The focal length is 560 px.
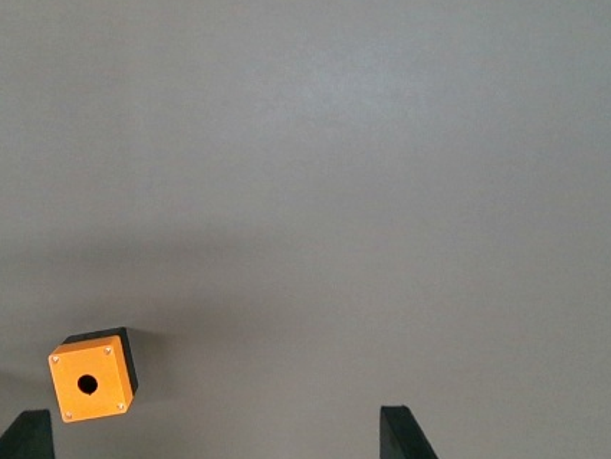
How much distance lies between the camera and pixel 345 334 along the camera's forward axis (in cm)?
66.1

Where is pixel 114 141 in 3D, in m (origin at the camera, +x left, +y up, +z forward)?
(0.215, 0.099, 0.605)

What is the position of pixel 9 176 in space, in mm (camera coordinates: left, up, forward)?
(336, 60, 601)

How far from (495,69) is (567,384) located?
38.0cm

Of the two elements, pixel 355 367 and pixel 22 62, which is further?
pixel 355 367

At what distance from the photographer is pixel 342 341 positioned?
66.2 cm

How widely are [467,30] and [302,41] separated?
0.596 feet

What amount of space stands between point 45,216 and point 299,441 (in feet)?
1.313

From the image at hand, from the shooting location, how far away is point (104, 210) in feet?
2.021

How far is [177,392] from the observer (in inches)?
25.77

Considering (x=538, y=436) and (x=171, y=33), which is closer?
(x=171, y=33)

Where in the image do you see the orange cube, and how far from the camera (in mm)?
[94,379], 589 mm

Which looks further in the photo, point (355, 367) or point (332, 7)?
point (355, 367)

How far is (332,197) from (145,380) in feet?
1.009

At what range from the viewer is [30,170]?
23.70 inches

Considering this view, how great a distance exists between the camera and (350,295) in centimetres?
65.4

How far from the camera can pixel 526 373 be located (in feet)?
2.252

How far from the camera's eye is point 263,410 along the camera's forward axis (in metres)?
0.667
